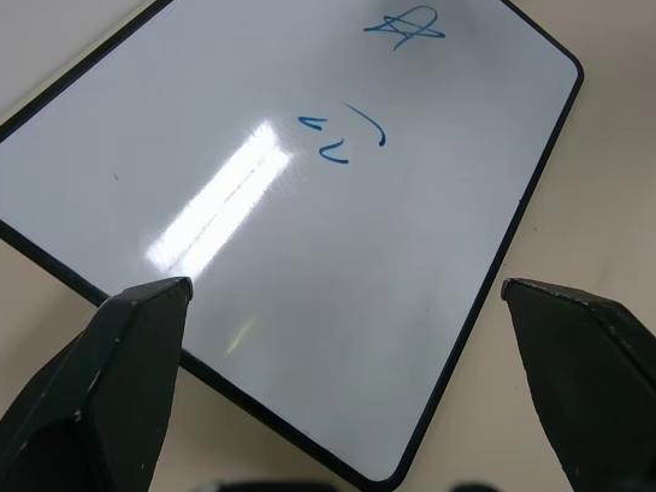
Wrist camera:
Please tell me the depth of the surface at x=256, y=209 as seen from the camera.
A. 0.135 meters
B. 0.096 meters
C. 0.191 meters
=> C. 0.191 meters
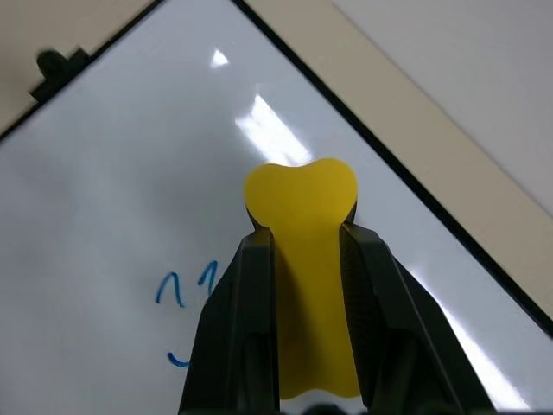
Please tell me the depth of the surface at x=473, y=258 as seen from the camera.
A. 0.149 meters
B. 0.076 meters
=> A. 0.149 meters
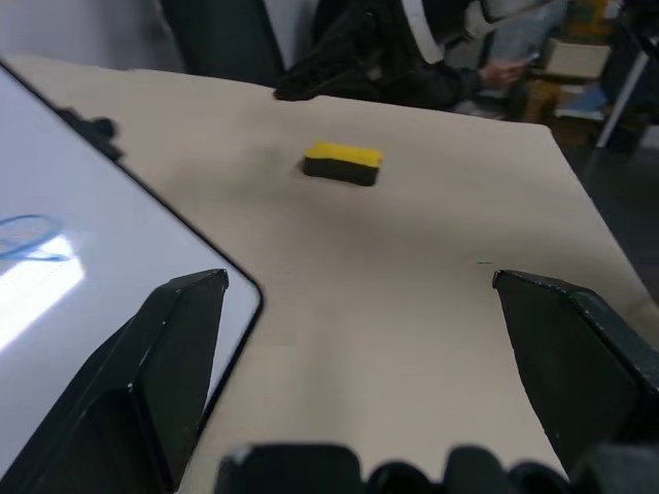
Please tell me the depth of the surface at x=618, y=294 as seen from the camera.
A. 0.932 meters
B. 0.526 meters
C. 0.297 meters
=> C. 0.297 meters
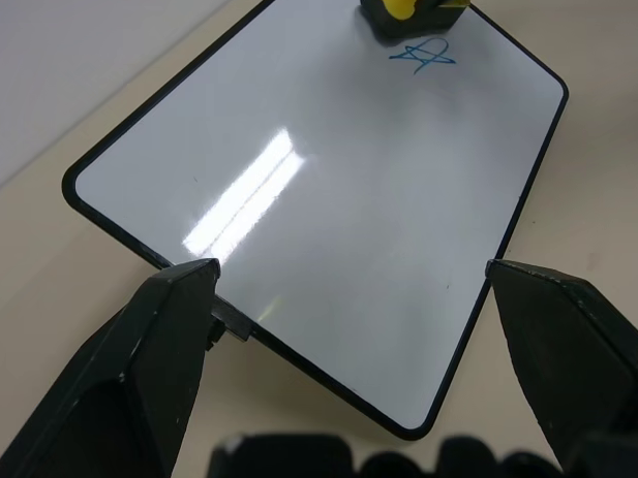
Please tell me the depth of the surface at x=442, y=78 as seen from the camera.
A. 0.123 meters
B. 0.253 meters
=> B. 0.253 meters
